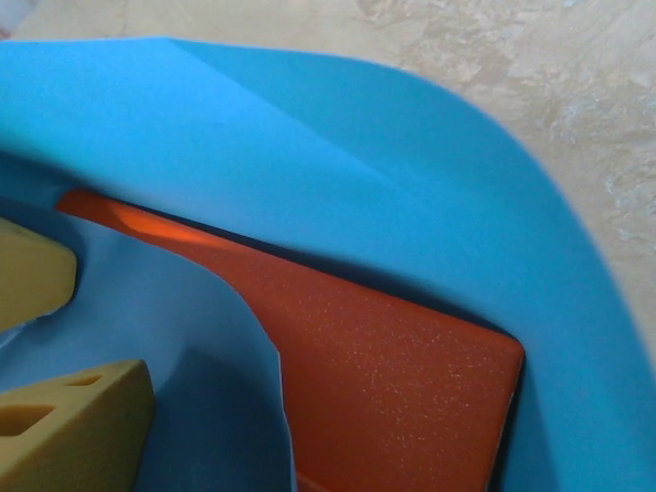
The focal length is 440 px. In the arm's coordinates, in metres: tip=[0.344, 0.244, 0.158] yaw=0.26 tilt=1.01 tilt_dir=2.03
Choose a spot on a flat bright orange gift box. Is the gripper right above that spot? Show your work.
Flat bright orange gift box: at (409, 393)
Spot straight below the gripper: (331, 381)
Gap right in the image: about 0.016 m
Gap up in the image: about -0.002 m
Image right, in the arm's axes = (cos(yaw), sin(yaw)) = (cos(0.26), sin(0.26)) = (0.966, 0.257)
Image up, in the arm's axes = (-sin(yaw), cos(yaw)) = (-0.257, 0.966)
Move = gap right * image right + gap up * image up = 0.016 * (0.966, 0.257) + (-0.002) * (-0.257, 0.966) = (0.016, 0.002) m
New position = tip + move = (0.344, 0.244) + (0.016, 0.002) = (0.360, 0.246) m
Distance to move = sqrt(0.016^2 + 0.002^2) = 0.016 m
Lined up (within 0.02 m)? 0.016 < 0.02, so yes
